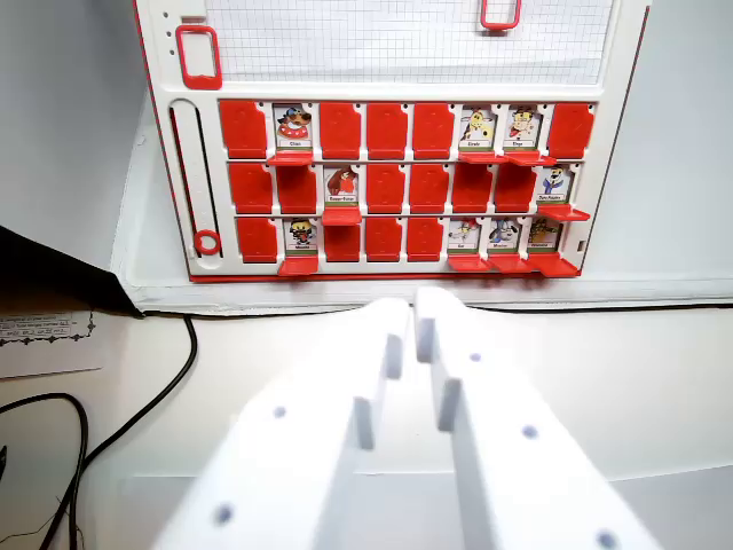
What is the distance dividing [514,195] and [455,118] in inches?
2.90

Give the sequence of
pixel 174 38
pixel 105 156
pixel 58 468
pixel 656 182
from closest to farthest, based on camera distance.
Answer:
pixel 174 38
pixel 58 468
pixel 105 156
pixel 656 182

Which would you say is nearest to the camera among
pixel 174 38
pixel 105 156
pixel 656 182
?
pixel 174 38

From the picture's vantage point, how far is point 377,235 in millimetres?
303

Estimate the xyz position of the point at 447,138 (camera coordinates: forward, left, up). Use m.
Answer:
(0.275, -0.055, 0.085)

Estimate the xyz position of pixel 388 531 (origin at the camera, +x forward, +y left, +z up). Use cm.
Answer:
(27.2, -1.4, -18.5)

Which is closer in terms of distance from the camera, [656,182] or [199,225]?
[199,225]

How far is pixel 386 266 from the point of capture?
0.31 meters

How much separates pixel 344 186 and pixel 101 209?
19.1cm

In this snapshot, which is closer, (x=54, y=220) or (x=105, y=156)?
(x=54, y=220)

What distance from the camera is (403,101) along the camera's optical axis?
0.26 metres

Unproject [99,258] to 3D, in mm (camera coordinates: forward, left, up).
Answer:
(305, 206, 1)

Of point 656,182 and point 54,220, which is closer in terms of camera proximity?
point 54,220

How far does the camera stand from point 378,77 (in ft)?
0.85

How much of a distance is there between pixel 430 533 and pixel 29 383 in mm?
310

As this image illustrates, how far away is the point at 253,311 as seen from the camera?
1.036ft

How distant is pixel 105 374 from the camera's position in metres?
0.30

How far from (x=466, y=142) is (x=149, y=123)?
0.959 ft

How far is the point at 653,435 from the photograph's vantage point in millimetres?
304

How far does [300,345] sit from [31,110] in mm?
231

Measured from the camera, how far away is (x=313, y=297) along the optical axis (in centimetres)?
32.0

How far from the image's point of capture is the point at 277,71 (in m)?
0.26

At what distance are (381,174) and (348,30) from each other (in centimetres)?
9.2
